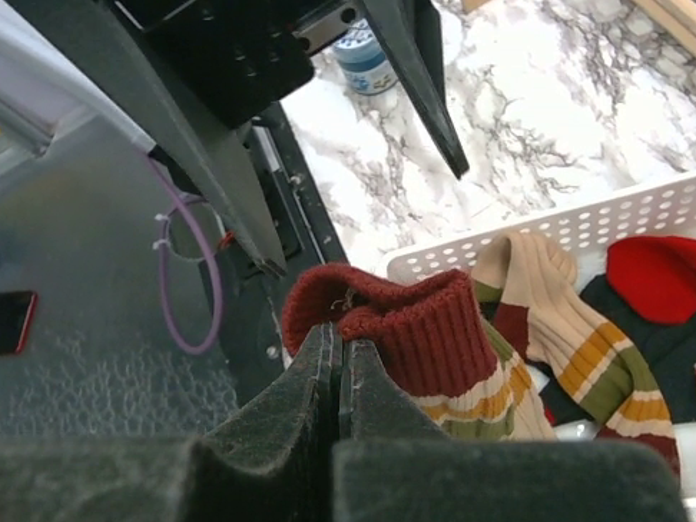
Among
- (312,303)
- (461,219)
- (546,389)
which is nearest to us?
(312,303)

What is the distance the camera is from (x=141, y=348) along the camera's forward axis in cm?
59.0

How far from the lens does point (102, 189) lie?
70.5 cm

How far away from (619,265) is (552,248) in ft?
0.199

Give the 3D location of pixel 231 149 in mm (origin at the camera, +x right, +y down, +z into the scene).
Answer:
(-39, -38, 191)

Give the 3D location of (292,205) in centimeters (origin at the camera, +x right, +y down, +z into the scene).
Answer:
(-5.8, -5.9, 59.9)

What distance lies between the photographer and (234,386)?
535 mm

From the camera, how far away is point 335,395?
9.7 centimetres

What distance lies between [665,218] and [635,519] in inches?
18.12

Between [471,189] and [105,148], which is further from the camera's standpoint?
[105,148]

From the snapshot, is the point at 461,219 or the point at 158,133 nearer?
the point at 158,133

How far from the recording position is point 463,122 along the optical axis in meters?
0.566

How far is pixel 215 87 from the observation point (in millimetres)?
203

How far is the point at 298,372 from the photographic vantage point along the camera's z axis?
0.105m

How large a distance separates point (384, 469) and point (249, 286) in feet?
1.809

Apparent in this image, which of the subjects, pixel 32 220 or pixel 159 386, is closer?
pixel 159 386

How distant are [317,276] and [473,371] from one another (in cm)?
5.0

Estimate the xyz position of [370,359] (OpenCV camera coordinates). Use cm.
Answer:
(0.5, 2.0, 11.3)

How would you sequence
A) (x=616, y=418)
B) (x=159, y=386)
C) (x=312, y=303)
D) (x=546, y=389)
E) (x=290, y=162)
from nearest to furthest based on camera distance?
1. (x=312, y=303)
2. (x=616, y=418)
3. (x=546, y=389)
4. (x=159, y=386)
5. (x=290, y=162)

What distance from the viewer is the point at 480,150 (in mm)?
545

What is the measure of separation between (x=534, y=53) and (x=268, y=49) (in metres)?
0.451

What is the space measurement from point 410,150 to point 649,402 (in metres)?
0.322

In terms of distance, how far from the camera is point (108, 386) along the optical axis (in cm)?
58.6
